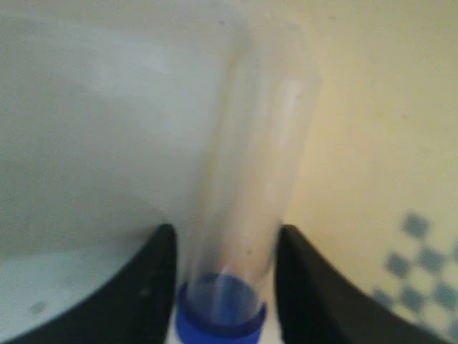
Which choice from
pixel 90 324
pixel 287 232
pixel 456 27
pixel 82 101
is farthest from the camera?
pixel 456 27

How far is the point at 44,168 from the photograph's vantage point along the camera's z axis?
91 mm

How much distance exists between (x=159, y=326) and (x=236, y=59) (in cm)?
7.7

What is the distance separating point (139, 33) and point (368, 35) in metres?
0.080

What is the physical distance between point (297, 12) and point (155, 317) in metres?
0.097

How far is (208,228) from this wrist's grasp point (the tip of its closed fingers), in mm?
10

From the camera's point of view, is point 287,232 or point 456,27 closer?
point 287,232

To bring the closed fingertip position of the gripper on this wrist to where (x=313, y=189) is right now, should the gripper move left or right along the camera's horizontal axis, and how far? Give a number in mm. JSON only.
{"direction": "right", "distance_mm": 32}

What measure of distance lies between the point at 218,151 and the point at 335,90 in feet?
0.151

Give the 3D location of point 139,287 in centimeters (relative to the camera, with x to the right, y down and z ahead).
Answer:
(-2.0, 2.9, 7.9)

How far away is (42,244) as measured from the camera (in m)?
0.099

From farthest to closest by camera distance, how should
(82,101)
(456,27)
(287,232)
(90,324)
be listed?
(456,27) → (287,232) → (82,101) → (90,324)

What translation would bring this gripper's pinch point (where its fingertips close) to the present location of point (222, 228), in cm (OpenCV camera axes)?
(-0.1, -0.7, 0.2)

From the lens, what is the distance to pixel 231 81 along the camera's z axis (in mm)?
106

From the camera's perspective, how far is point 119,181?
0.335 feet

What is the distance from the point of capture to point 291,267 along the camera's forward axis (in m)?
0.096

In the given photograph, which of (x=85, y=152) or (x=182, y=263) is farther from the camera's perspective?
(x=182, y=263)

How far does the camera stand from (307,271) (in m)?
0.087

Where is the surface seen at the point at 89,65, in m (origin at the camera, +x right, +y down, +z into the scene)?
(-0.034, -0.022, 0.086)

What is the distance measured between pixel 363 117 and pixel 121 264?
0.098 metres

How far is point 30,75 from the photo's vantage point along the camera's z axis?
8.1cm

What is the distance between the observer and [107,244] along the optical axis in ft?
0.356

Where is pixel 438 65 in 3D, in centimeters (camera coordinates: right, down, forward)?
(8.1, -3.5, 13.7)

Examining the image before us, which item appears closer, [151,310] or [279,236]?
[151,310]

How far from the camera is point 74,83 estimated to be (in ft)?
0.283

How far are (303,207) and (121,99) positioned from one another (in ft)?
0.244
